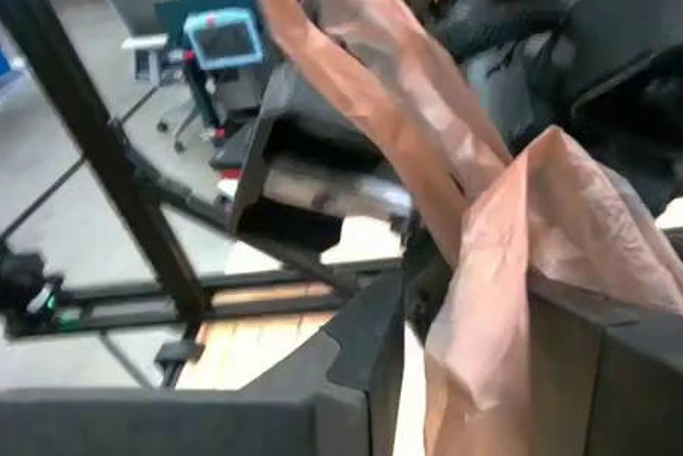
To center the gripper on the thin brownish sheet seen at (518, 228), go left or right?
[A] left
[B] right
[B]
